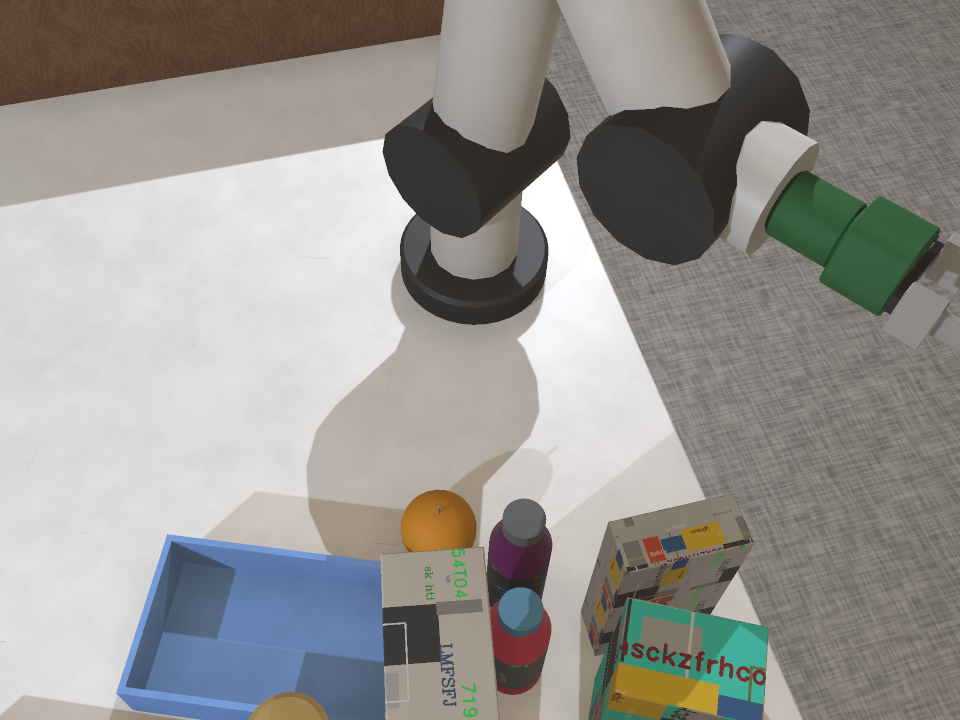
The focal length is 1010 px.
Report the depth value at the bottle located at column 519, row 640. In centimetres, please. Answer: about 67.7 cm
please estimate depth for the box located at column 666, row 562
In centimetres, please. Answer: about 63.9 cm
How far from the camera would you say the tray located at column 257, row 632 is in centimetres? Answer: about 77.7 cm
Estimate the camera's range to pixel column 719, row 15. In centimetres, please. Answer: about 214.7 cm
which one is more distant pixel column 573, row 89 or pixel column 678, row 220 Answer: pixel column 573, row 89
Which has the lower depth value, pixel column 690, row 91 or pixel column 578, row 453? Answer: pixel column 690, row 91
